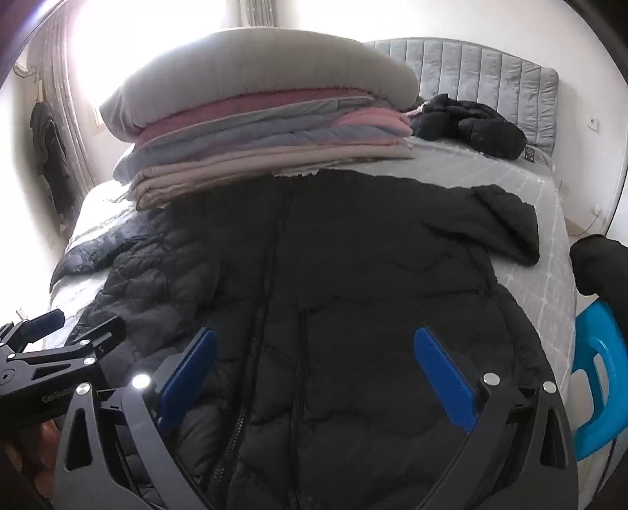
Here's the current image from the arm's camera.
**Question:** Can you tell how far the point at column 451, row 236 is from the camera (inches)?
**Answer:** 13.5 inches

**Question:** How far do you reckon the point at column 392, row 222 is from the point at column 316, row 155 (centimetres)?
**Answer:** 33.6 centimetres

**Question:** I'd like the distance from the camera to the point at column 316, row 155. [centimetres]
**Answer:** 59.5 centimetres

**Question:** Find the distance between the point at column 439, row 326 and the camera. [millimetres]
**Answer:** 243 millimetres

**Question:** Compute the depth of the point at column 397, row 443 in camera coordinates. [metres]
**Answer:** 0.156 metres

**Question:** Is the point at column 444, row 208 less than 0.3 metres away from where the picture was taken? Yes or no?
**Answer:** No

